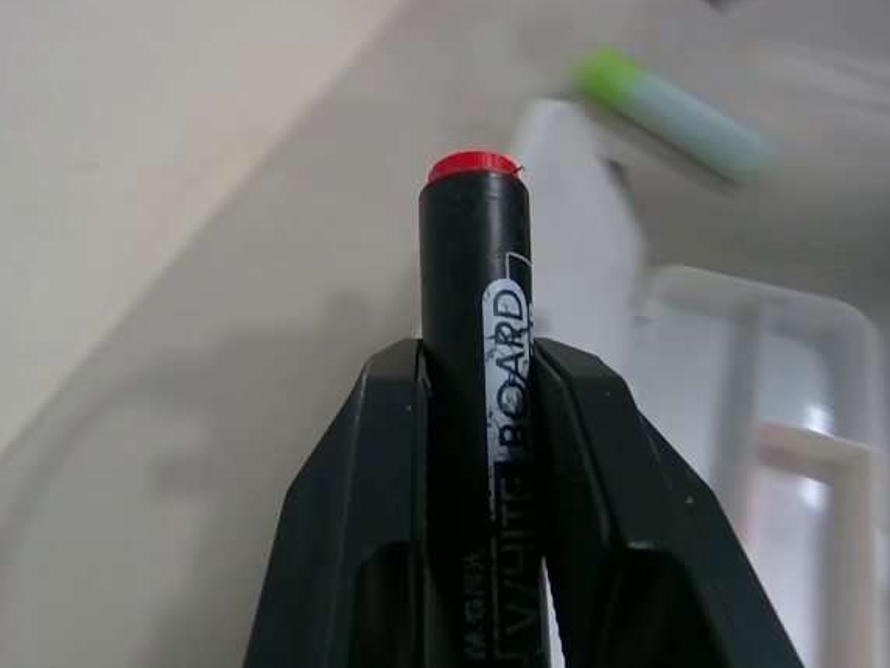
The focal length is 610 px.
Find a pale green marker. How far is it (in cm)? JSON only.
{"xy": [620, 83], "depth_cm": 31.7}
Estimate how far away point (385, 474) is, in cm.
6.4
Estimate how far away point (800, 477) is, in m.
0.209
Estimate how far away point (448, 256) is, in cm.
9.4
